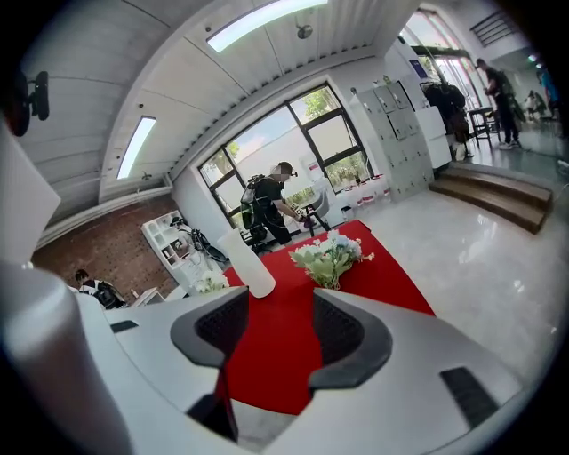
Query: Of the point at x=358, y=256 and the point at x=185, y=258, which is a longer way from the camera? Format: JSON
Result: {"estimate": "point at x=185, y=258"}
Query: Which is the closer of the two, the point at x=278, y=150 or the point at x=261, y=303? Format: JSON
Result: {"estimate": "point at x=261, y=303"}
Query: Estimate, in the real 3D scene, the distance from the point at x=387, y=187 to the point at x=278, y=150. Report lengths in m. Format: JSON
Result: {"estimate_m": 2.2}
Query: At what distance from the camera does the point at x=363, y=154 appear (m)? Format: JSON
Result: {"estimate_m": 2.3}
Query: Distance, the point at x=185, y=258 to the point at x=363, y=154 (m)? Format: JSON
Result: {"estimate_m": 4.6}
Query: How far into the scene is the point at x=332, y=212, counting from the camera (m)? Format: JSON
Result: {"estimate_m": 2.2}
Query: I want to know how far the point at x=387, y=187 is from the camera. Report lengths in m. Format: JSON
Result: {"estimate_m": 1.9}
Query: For the log: distance between the point at x=358, y=256 and the point at x=332, y=212 (m)? Format: JSON
Result: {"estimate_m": 2.0}
